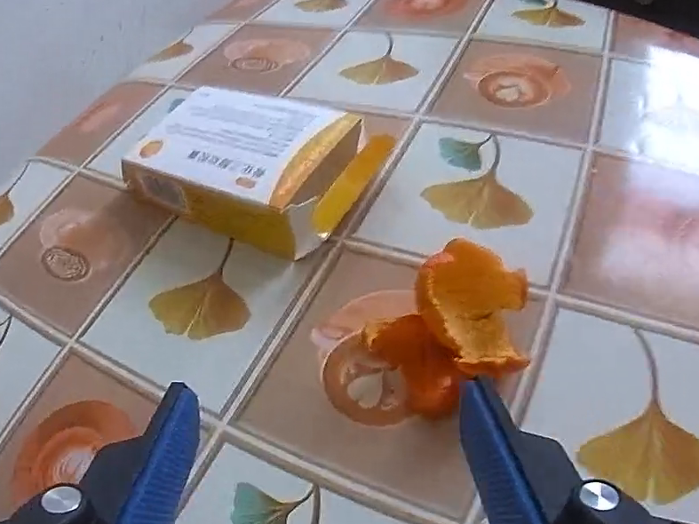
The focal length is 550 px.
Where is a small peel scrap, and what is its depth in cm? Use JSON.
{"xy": [456, 335], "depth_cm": 19.0}
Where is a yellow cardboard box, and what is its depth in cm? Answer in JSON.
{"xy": [265, 170], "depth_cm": 25.1}
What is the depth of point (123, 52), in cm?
42.4
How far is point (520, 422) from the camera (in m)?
0.181
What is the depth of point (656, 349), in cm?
18.4
